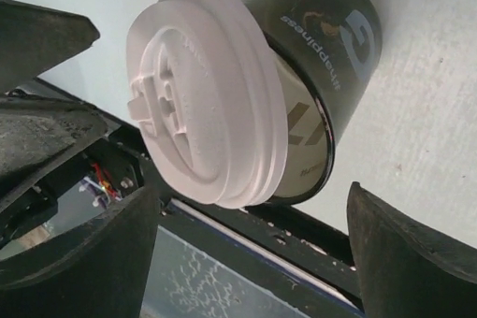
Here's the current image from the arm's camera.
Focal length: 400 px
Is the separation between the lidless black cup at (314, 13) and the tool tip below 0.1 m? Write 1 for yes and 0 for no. 1
